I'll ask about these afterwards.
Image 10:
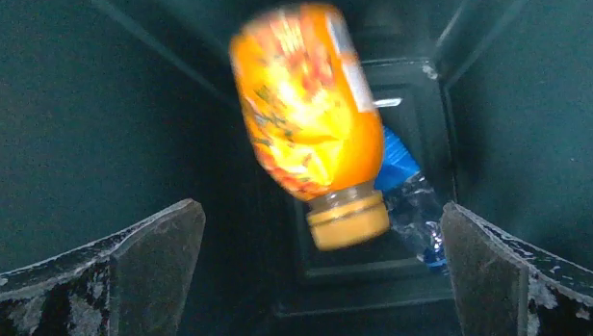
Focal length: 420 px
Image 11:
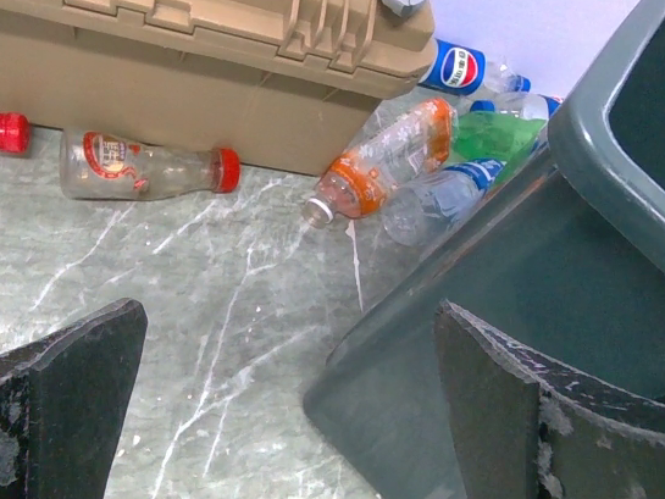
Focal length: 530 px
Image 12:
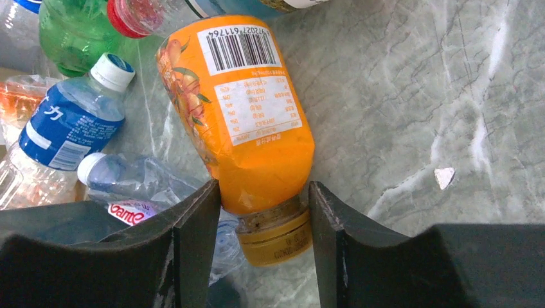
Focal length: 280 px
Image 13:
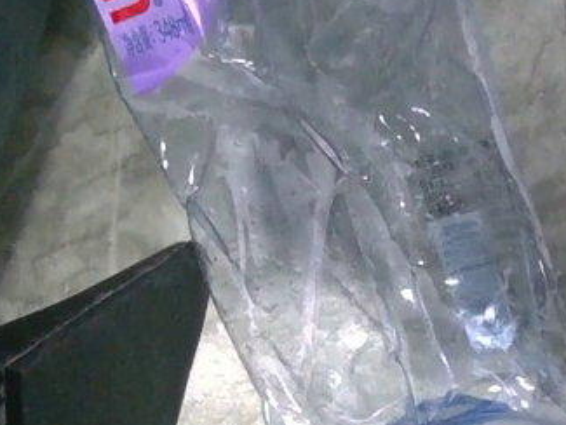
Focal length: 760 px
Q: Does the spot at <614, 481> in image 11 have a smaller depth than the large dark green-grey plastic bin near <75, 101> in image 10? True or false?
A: True
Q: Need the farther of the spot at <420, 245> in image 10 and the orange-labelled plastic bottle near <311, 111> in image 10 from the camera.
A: The spot at <420, 245> in image 10
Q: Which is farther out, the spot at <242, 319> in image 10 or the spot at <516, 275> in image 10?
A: The spot at <242, 319> in image 10
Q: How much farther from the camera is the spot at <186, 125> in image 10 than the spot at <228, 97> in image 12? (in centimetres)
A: 18.9 centimetres
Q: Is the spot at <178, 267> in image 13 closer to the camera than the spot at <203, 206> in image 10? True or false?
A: True
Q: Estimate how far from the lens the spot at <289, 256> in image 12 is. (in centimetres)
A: 13.0 centimetres
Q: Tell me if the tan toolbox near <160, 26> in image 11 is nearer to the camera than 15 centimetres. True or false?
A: False
